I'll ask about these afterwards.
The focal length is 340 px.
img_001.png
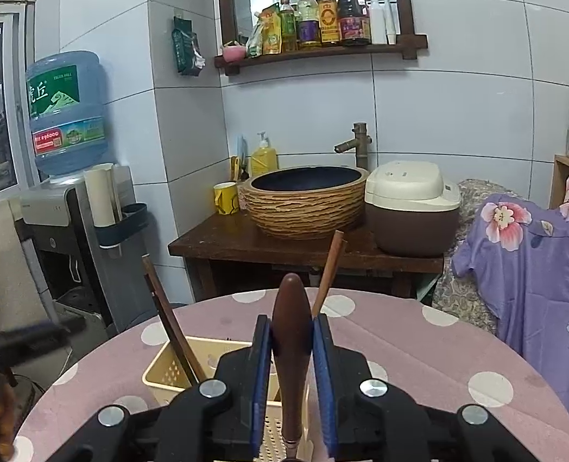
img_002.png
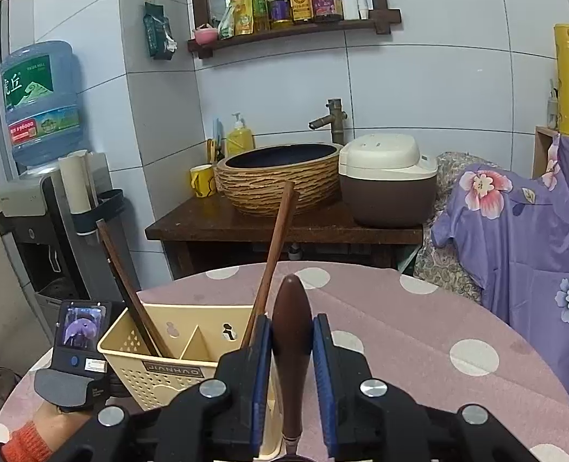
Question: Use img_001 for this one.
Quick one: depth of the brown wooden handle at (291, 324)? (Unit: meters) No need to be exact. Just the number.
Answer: 0.11

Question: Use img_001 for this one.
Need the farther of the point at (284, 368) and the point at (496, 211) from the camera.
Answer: point at (496, 211)

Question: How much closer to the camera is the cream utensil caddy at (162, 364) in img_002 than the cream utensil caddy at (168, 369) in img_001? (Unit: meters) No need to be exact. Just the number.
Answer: 0.06

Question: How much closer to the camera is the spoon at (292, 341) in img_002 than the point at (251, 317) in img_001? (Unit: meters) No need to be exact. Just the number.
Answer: 0.49

